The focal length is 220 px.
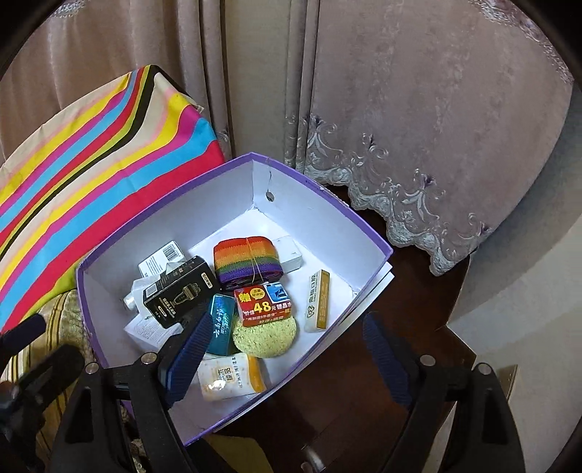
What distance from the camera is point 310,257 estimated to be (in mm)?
335

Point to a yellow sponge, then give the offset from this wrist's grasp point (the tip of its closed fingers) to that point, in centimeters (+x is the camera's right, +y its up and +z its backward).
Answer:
(263, 337), offset (-2.7, -5.7, -10.1)

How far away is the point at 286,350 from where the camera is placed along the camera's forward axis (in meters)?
0.256

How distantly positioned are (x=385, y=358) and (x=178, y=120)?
1.456 feet

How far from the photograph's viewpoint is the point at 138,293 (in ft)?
0.705

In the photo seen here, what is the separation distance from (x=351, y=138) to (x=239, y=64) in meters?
0.531

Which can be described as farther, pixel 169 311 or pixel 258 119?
pixel 258 119

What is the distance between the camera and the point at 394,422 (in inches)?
22.44

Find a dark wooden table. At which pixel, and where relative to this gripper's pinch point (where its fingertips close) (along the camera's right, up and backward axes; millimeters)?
(363,364), offset (275, -373, -580)

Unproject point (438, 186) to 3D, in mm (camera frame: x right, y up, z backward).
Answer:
(528, 228, -632)

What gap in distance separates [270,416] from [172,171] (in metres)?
0.749

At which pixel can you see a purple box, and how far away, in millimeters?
(320,204), 273 millimeters

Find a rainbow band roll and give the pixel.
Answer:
(247, 262)

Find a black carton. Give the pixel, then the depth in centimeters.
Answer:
(178, 294), 20.6 centimeters

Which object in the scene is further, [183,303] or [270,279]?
[270,279]

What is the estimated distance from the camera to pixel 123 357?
0.176m

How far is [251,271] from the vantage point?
242 millimetres

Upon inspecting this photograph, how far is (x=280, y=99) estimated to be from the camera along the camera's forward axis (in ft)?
2.631

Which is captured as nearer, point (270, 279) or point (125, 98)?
point (270, 279)

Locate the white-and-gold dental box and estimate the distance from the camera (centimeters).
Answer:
[317,300], 27.2 centimeters

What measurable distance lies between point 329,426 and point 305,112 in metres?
1.206

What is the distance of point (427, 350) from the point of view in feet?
2.309

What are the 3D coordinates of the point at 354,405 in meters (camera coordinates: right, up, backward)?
(0.232, -0.537, -0.622)
